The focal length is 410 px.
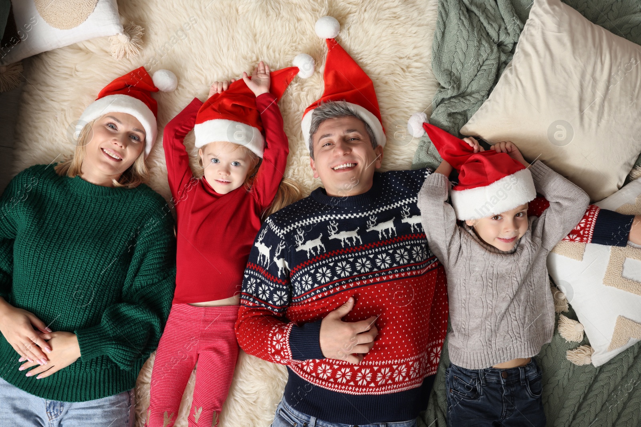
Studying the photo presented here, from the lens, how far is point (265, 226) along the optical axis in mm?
1637

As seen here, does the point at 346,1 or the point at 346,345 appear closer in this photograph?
the point at 346,345

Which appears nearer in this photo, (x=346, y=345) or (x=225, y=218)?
(x=346, y=345)

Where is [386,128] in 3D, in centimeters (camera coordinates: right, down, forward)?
(29, -37, 180)

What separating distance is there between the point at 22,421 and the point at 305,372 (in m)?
1.09

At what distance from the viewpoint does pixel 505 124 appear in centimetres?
164

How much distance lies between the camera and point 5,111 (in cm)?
177

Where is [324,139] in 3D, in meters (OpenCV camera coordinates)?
(0.02, -0.29, 1.61)

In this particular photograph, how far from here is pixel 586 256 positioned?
5.35ft

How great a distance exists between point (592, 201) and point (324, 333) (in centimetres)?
122

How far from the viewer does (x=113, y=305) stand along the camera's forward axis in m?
1.62

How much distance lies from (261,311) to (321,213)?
44 cm

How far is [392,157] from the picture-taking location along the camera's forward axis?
181 centimetres

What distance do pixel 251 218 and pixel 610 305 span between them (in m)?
1.47

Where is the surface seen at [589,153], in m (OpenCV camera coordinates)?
(1.05, -0.23, 1.61)

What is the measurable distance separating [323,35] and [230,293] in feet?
3.70

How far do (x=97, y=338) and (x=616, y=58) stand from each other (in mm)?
2256

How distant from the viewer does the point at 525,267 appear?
1555mm

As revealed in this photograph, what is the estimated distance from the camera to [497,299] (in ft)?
5.13

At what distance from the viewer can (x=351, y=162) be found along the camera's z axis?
61.2 inches
